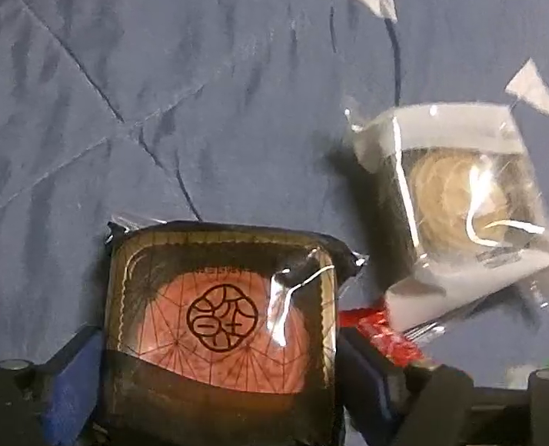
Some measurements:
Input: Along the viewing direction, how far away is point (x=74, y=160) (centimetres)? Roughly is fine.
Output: 21 cm.
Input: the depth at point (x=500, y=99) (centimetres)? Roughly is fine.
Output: 28 cm.
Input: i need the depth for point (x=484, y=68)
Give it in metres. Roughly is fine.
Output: 0.29 m.
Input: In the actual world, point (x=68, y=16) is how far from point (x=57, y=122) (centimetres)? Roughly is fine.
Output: 6 cm.
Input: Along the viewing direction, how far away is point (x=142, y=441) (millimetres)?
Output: 125 mm.
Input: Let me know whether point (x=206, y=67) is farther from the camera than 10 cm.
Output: Yes.
